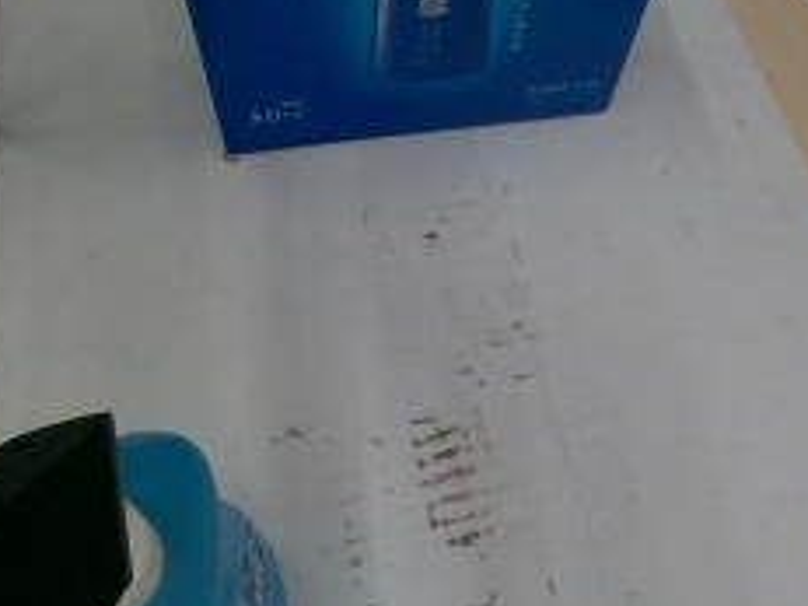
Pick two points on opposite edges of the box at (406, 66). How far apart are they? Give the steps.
Physical size ≈ 24.4 cm
Endpoints: (204, 66), (620, 66)
Size in the image = 620 − 204 = 416 px
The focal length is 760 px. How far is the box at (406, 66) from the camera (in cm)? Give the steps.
Distance = focal length × physical size ÷ size in the image = 760 × 24.4 ÷ 416 = 44.6 cm
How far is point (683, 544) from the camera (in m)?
0.38
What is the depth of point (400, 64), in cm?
42.8
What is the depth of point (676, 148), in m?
0.48
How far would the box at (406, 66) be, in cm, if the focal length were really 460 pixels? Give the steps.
Distance = focal length × physical size ÷ size in the image = 460 × 24.4 ÷ 416 = 27.0 cm
